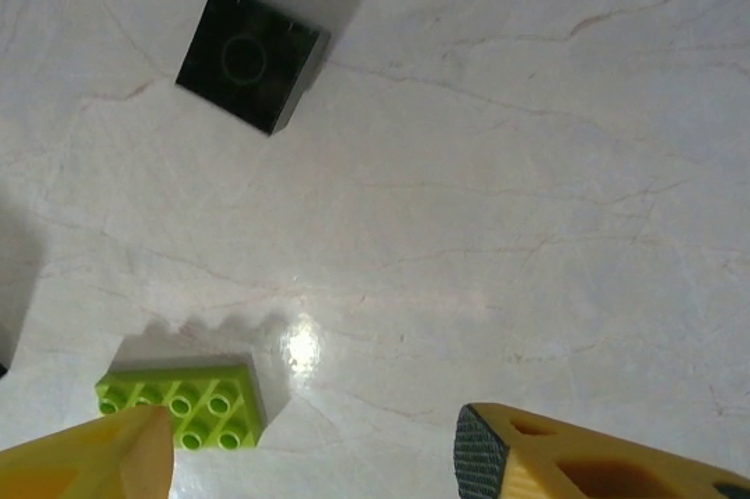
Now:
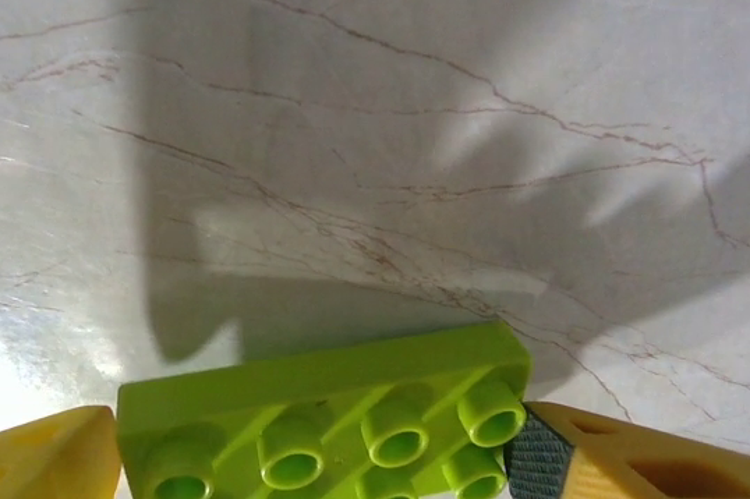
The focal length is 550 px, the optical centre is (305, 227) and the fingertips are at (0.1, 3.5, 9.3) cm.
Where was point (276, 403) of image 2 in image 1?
[140, 382]
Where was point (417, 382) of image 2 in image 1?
[189, 385]
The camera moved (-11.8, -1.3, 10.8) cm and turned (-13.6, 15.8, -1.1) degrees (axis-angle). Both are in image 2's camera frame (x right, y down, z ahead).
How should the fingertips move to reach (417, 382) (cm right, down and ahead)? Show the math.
Match in image 1: (189, 385)
Lens distortion: small
Without the rotation = (189, 385) rotated by (13.6, -15.8, 1.1) degrees = (22, 255)
Disparity in x = 22 - 417 = -395 px
Pixels from centre = 22 - 305 = -283 px
Depth = (focal length * move right - pixels from centre * move ahead) / disparity = (550 * (-11.8) - (-283) * 10.8) / (-395) = (-6490 - (-3056.4)) / (-395) = -3433.6 / (-395) = 8.7 cm
Right of the camera = (x - centre x) * depth / focal length = (417 - 305) * 8.7 / 550 = 1.8 cm
Down from the camera = (y - centre y) * depth / focal length = (382 - 227) * 8.7 / 550 = 2.5 cm
From the fingertips = (right, down, depth) - fingertips = (1.8, 2.5, 8.7) - (0.1, 3.5, 9.3) = (1.7, -1.0, -0.6) cm
Between the fingers? maybe
